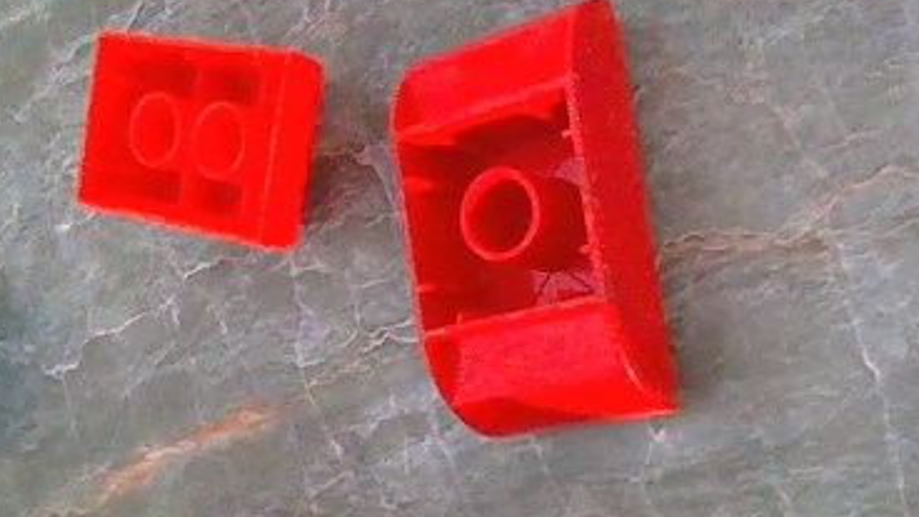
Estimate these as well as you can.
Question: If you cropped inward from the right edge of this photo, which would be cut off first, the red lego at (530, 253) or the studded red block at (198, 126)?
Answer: The red lego.

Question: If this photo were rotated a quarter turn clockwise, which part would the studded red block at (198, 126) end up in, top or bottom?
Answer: Top.

